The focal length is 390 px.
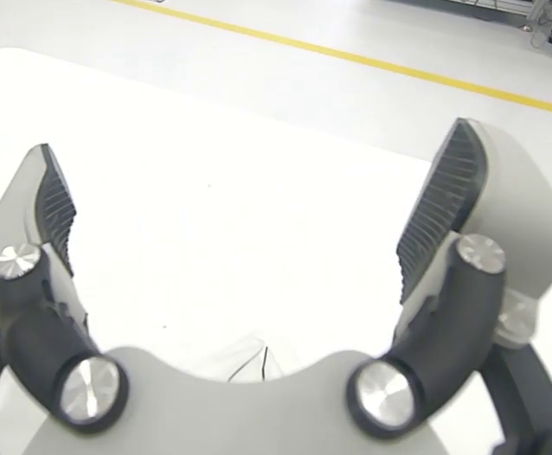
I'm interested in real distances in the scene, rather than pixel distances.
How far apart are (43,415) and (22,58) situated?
2.020 feet

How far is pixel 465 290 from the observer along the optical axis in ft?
0.259

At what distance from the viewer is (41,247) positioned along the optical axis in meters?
0.085

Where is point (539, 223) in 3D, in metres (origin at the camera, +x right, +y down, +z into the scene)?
(0.054, -0.003, 0.087)

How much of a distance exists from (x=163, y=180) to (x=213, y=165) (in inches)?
2.87

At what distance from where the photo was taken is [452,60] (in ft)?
7.809

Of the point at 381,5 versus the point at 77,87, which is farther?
the point at 381,5

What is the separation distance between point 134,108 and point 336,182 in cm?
34.3

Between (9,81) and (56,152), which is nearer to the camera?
(56,152)

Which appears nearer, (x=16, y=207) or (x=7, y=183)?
(x=16, y=207)

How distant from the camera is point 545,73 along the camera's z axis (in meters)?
2.393

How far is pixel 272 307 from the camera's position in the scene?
0.434 meters

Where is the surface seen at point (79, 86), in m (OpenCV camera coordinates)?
(-0.346, -0.244, 0.607)

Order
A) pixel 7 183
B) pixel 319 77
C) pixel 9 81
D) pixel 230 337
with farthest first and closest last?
pixel 319 77 → pixel 9 81 → pixel 7 183 → pixel 230 337

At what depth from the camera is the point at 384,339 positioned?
435 mm

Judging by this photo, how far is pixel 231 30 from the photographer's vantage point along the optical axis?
2.249 m

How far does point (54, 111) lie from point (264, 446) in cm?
64.4

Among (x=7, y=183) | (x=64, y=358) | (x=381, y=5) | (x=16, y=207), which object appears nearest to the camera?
(x=64, y=358)

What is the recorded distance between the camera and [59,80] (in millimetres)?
607

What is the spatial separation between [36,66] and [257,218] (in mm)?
517

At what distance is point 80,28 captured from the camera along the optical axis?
2.009 metres

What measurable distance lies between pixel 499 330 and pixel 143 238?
0.419 m

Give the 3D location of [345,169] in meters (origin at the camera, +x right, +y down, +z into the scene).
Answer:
(0.100, -0.092, 0.577)
